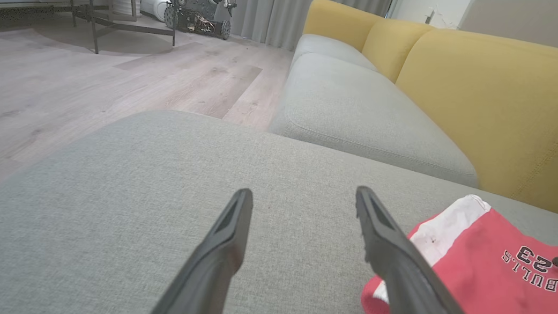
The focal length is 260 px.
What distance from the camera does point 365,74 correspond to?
4.184 feet

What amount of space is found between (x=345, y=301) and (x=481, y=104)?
847mm

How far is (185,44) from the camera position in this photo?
2.47 metres

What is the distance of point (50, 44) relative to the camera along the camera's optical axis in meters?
1.66

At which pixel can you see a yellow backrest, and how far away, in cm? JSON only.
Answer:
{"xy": [495, 103], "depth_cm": 70.5}

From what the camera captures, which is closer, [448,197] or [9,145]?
[448,197]

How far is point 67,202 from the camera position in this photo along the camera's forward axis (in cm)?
24.9

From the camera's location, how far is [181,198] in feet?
0.89

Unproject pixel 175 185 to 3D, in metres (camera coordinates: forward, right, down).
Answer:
(0.288, -0.110, 0.031)

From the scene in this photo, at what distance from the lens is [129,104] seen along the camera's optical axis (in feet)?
4.06

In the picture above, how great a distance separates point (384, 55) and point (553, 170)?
1509 mm

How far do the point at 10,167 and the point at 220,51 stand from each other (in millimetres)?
2068

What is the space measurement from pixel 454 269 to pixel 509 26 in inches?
59.20

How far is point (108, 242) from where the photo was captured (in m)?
0.22

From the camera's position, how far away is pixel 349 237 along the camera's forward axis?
262 millimetres

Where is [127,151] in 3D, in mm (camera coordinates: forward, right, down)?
(333, -183, -6)

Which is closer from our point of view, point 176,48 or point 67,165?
point 67,165

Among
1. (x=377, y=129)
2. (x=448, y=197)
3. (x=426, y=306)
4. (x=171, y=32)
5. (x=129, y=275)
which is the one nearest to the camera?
(x=426, y=306)
